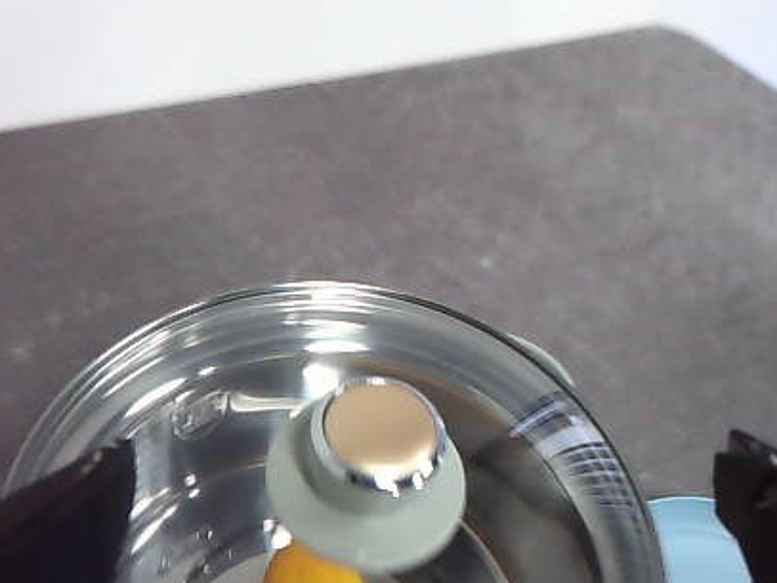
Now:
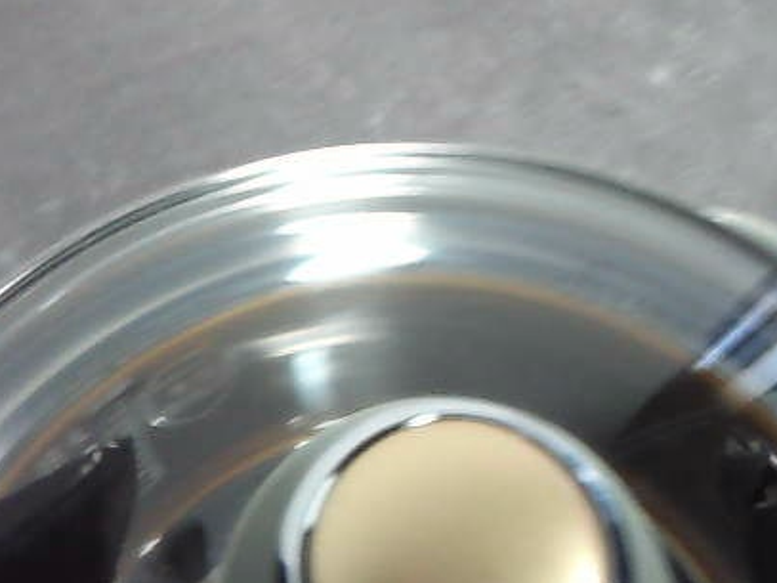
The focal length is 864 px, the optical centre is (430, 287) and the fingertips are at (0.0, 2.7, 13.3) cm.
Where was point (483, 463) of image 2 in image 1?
[394, 400]
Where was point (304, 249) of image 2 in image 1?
[296, 334]
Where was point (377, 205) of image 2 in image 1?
[334, 316]
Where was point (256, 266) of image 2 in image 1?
[271, 340]
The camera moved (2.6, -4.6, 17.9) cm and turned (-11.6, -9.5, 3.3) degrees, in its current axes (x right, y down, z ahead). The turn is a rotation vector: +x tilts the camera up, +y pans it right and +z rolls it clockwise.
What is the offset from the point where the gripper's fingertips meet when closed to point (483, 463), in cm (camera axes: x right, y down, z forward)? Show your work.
In image 1: (394, 400)
Lens distortion: small
Without the rotation = (394, 400) rotated by (11.6, 9.5, -3.3) degrees = (540, 222)
Shift in y = 222 − 463 = -241 px
Pixels from centre = 222 − 287 = -65 px
Depth = (focal length × move down − pixels from centre × move ahead) / shift = (864 × (-4.6) − (-65) × 17.9) / (-241) = (-3974.4 − (-1163.5)) / (-241) = -2810.9 / (-241) = 11.7 cm
Right of the camera = (x − centre x) × depth / focal length = (483 − 430) × 11.7 / 864 = 0.7 cm
Down from the camera = (y − centre y) × depth / focal length = (463 − 287) × 11.7 / 864 = 2.4 cm
Offset = (right, down, depth) − fingertips = (0.7, 2.4, 11.7) − (0.0, 2.7, 13.3) = (0.7, -0.3, -1.6) cm
Between the fingers? yes
